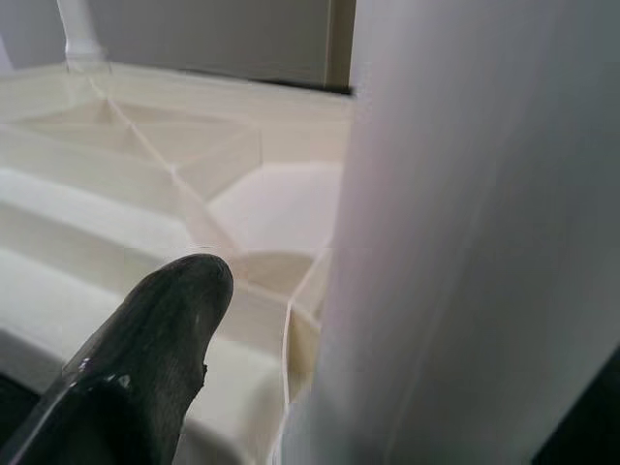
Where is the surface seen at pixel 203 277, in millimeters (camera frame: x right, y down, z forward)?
(-22, 11, 83)

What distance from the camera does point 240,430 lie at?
101 millimetres

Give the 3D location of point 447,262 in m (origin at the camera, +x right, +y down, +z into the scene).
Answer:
(0.015, 0.004, 0.042)

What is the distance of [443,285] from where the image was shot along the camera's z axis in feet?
0.14

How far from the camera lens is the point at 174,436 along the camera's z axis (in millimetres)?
67

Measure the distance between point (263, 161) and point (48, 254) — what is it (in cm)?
15.4

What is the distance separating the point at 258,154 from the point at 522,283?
26.2 cm

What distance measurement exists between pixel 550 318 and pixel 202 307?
0.06 meters

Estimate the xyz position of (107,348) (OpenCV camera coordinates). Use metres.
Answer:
(-0.030, 0.018, 0.059)

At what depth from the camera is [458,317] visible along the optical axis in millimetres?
42

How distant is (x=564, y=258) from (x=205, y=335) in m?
0.07

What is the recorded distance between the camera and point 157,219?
0.661 ft

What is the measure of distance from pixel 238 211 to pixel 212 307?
0.468 feet

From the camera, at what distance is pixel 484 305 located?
4.1 cm

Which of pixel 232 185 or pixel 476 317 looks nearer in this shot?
pixel 476 317

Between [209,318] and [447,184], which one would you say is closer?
[447,184]

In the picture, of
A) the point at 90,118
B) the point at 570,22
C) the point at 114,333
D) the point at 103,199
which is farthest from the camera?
the point at 90,118

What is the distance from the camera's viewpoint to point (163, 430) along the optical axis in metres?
0.06

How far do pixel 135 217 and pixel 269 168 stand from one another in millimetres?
110

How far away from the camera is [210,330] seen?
86mm

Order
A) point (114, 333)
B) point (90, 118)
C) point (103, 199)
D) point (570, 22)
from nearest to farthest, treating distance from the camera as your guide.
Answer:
point (570, 22), point (114, 333), point (103, 199), point (90, 118)

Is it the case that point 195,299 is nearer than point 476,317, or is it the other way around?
point 476,317

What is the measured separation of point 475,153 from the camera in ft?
0.13
